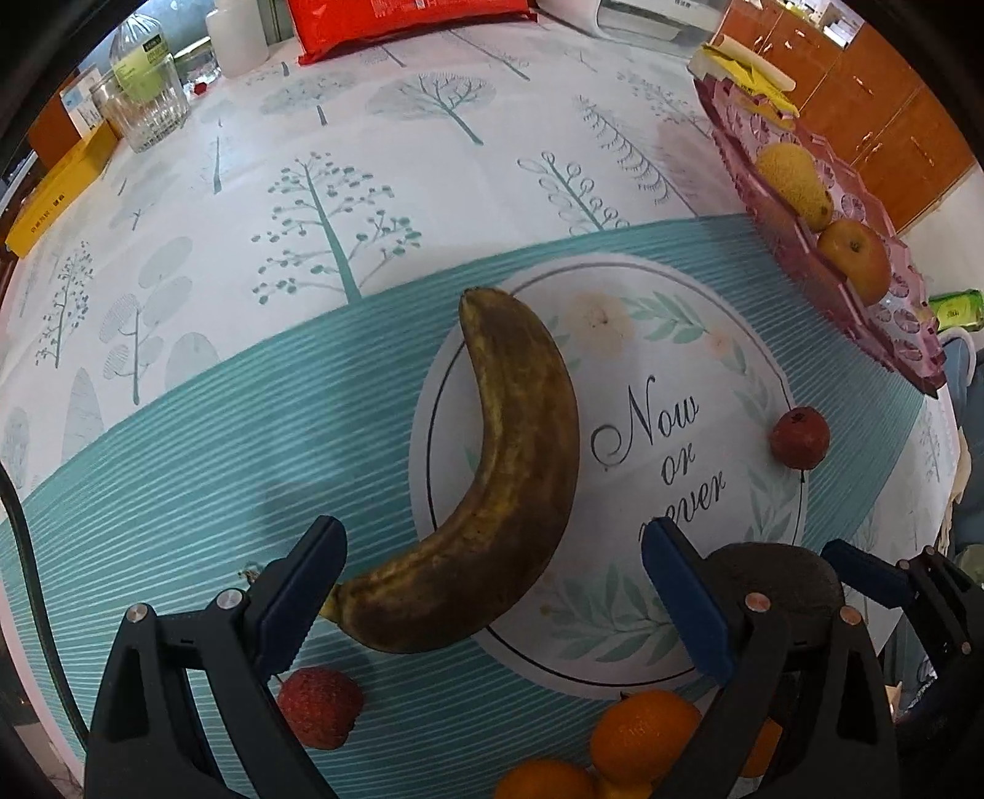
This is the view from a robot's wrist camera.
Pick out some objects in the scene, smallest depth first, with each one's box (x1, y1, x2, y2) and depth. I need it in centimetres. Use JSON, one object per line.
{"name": "small red fruit", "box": [277, 667, 364, 750], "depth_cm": 8.5}
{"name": "brown banana", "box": [321, 288, 580, 653], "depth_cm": 10.3}
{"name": "small red fruit", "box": [769, 406, 830, 470], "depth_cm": 12.9}

